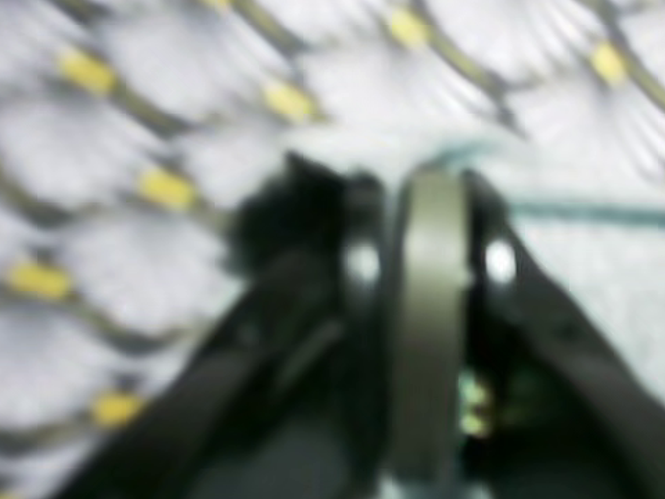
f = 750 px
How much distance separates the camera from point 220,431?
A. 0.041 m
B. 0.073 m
B. 0.073 m
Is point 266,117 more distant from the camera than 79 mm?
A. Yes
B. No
A. Yes
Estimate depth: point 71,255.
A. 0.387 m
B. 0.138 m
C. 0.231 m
B. 0.138 m
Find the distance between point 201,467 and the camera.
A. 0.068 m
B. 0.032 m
A. 0.068 m
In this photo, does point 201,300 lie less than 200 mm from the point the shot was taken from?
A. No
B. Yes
B. Yes
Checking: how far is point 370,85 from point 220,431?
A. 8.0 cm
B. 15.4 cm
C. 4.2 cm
A. 8.0 cm
